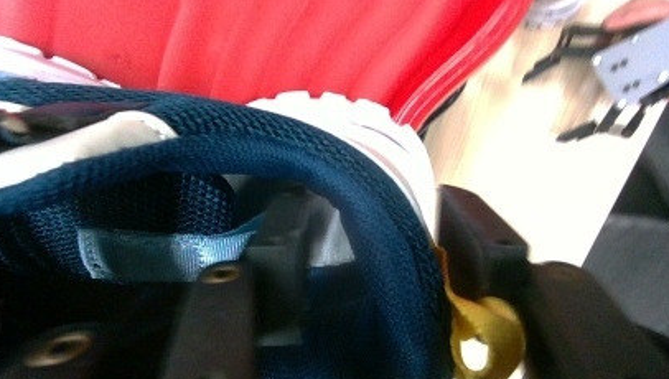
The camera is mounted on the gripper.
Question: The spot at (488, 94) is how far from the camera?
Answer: 440 mm

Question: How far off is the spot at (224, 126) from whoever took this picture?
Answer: 84 mm

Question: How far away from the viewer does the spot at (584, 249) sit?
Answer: 440 mm

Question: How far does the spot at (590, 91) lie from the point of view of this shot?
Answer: 417 mm

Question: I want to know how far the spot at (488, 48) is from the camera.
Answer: 155 mm

